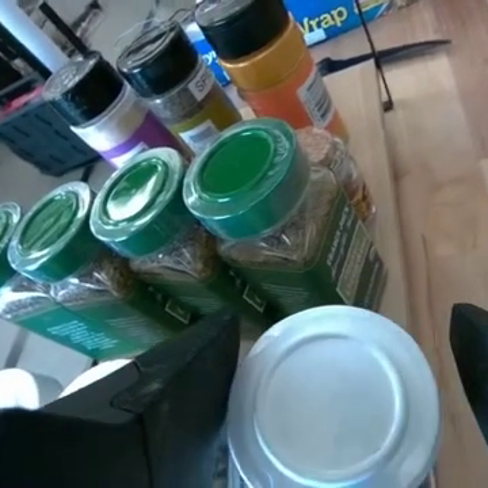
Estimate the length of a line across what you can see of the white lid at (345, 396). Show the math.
Real size ≈ 4.1 cm
Opposite edges: (229, 396), (438, 396)
Size in pixels = 438 - 229 = 209 px
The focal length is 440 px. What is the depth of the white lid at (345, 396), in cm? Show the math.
Distance = focal length * real size / size in pixels = 440 * 4.1 / 209 = 8.6 cm
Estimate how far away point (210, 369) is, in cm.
7.5
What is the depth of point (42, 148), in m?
2.304
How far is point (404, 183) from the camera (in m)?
0.311
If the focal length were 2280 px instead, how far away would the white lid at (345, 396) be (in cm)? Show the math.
Distance = focal length * real size / size in pixels = 2280 * 4.1 / 209 = 44.7 cm
